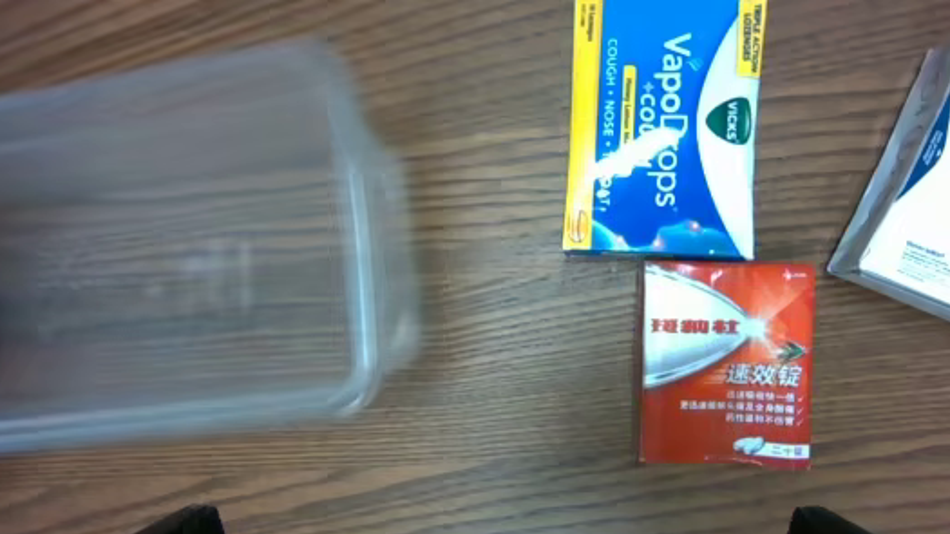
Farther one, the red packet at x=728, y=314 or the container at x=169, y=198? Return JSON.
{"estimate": "container"}

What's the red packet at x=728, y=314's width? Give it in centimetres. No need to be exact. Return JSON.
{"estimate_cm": 7}

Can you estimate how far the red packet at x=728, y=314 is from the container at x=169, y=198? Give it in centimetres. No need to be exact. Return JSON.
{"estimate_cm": 30}

